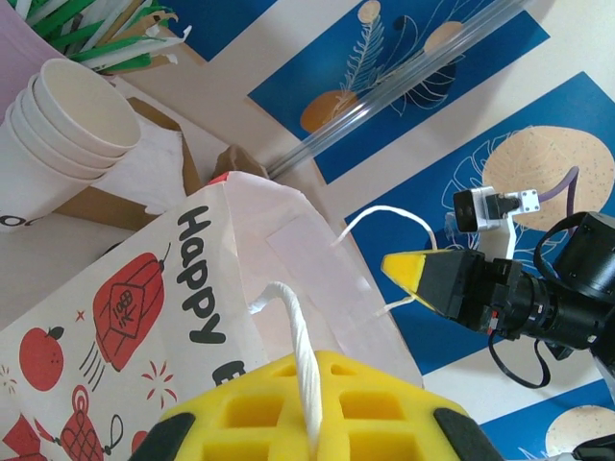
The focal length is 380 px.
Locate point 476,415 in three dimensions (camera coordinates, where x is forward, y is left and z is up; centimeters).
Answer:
(75.7, -34.0, -37.5)

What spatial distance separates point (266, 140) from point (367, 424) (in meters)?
0.973

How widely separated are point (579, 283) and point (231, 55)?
0.684m

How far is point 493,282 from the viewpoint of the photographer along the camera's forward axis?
30.9 centimetres

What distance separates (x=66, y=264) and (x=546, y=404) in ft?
2.714

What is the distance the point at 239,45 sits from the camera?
724mm

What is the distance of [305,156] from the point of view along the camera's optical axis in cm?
106.7

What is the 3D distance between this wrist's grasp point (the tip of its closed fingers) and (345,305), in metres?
0.194

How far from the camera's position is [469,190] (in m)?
0.348

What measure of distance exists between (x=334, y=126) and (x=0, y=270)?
84.0cm

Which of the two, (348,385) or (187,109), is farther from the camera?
(187,109)

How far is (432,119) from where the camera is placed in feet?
3.043

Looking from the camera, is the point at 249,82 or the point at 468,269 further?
the point at 249,82

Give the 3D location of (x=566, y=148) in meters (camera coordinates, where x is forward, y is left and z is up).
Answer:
(0.778, -0.538, 0.170)

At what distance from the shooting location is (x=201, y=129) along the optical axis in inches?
33.26

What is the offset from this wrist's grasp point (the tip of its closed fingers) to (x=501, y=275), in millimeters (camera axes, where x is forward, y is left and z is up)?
(218, -159, -3)

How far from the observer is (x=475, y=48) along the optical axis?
0.907 m

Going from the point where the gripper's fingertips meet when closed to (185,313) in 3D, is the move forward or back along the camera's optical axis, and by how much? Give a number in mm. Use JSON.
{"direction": "forward", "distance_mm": 62}

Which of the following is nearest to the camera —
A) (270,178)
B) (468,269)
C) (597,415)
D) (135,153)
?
(468,269)

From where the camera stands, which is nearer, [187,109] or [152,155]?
[152,155]

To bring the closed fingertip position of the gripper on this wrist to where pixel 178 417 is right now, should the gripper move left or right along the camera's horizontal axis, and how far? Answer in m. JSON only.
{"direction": "left", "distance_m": 0.023}

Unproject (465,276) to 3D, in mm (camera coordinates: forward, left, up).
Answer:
(331, -138, -40)

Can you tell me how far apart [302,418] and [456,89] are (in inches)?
39.21

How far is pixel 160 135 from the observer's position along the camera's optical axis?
60.8 centimetres

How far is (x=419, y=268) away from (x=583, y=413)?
2.037 feet

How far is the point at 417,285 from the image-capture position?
0.324 metres

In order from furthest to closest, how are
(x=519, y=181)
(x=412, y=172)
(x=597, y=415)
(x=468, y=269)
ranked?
(x=412, y=172)
(x=519, y=181)
(x=597, y=415)
(x=468, y=269)
